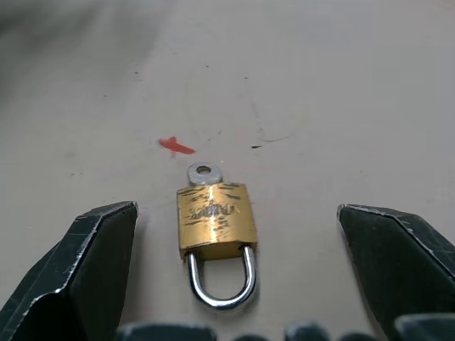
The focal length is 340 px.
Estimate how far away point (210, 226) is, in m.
0.103
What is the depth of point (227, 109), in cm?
15.2
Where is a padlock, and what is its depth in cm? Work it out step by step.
Position in the image: (216, 225)
Endpoints: (178, 237), (255, 234)
Span in the image = sqrt((255 - 178)**2 + (237 - 234)**2) = 77 px
Physical span ~ 2.4 cm
Distance = focal length * physical span / span in the image = 340 * 2.4 / 77 = 10.6 cm
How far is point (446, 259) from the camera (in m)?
0.064
